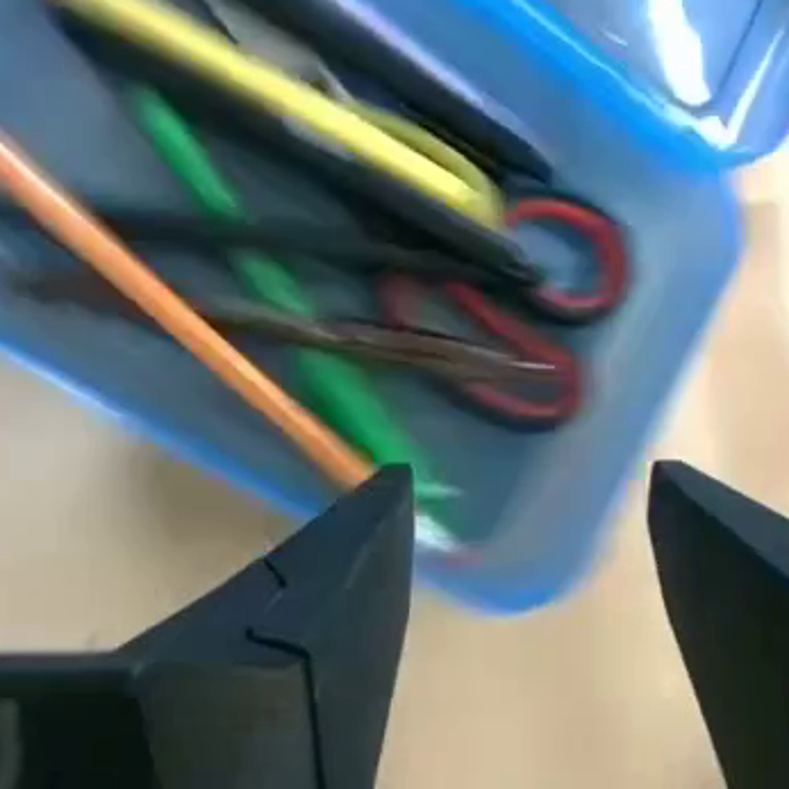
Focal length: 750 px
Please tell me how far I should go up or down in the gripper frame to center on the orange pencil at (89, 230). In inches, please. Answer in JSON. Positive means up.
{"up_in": 1.1}

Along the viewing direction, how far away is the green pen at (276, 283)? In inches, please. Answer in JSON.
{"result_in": 7.5}

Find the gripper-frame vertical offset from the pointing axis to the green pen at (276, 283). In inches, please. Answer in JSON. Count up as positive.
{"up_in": 0.5}

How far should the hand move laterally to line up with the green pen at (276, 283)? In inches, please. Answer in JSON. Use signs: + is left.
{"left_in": 2.5}

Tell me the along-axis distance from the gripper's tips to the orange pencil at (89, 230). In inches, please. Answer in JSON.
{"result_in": 2.8}

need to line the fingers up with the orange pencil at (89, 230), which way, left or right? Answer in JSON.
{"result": "left"}

